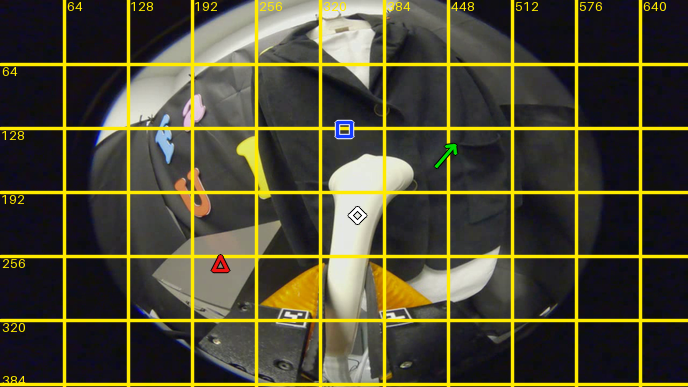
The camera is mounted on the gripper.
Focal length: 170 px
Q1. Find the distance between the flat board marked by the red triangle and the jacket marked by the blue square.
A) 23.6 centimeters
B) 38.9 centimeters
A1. B)

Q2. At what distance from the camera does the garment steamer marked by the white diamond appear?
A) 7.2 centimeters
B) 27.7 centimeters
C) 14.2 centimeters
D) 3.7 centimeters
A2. C)

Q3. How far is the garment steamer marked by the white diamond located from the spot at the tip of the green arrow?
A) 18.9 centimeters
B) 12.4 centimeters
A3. A)

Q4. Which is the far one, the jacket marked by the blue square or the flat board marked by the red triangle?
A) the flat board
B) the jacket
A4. A)

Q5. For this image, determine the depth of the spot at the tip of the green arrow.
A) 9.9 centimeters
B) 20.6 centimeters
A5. B)

